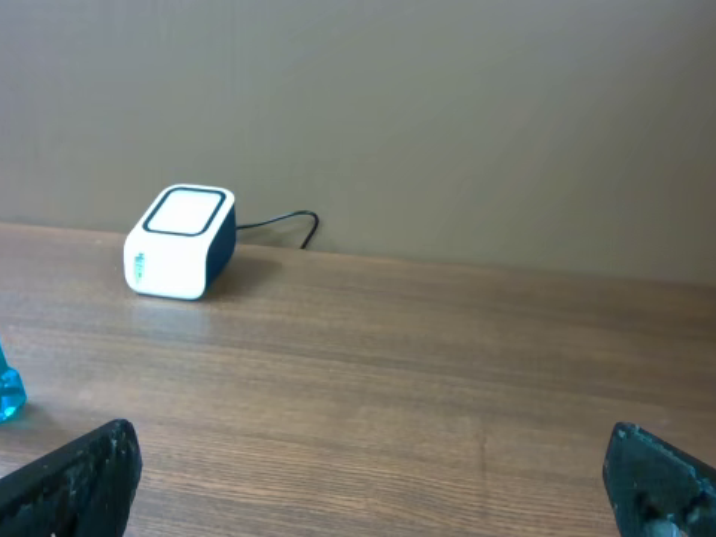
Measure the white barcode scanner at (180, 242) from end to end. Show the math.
True size ~ 11.1 cm
Edge pixels: (126, 242), (234, 242)
Size in pixels = 234 - 126 = 108 px
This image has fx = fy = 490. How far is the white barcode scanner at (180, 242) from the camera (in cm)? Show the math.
Distance from the camera = focal length * true size / size in pixels = 490 * 11.1 / 108 = 50.4 cm
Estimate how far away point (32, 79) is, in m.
0.593
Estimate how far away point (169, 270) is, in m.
0.493
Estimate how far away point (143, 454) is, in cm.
32.5
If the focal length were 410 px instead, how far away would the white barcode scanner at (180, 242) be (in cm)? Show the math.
Distance from the camera = focal length * true size / size in pixels = 410 * 11.1 / 108 = 42.1 cm
